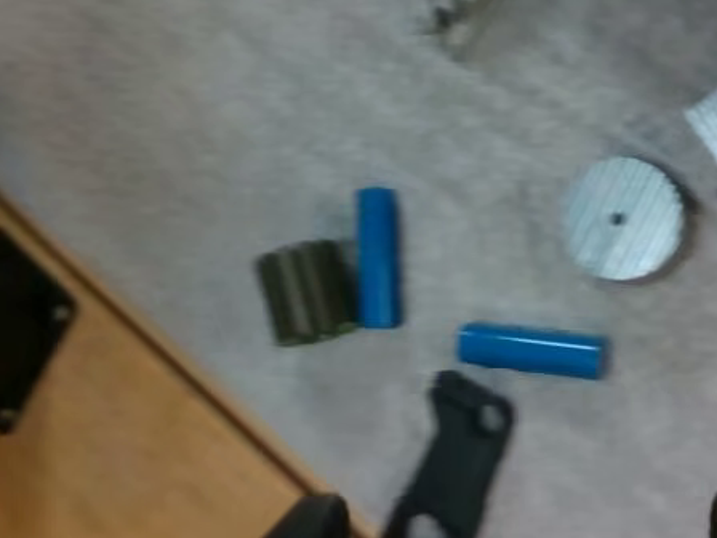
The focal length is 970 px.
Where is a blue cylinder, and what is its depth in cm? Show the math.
Location: (525, 349)
Opposite edges: (457, 341), (605, 358)
Size in pixels = √((605 − 457)² + (358 − 341)²) = 149 px
Physical size ≈ 6.6 cm
Distance from the camera = focal length × physical size ÷ size in pixels = 970 × 6.6 ÷ 149 = 43.0 cm
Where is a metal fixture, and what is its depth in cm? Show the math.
Location: (624, 210)
Opposite edges: (625, 157), (625, 281)
Size in pixels = 281 − 157 = 124 px
Physical size ≈ 4.9 cm
Distance from the camera = focal length × physical size ÷ size in pixels = 970 × 4.9 ÷ 124 = 38.3 cm
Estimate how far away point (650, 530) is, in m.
0.404
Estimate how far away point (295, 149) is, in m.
0.479
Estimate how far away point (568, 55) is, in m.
0.425
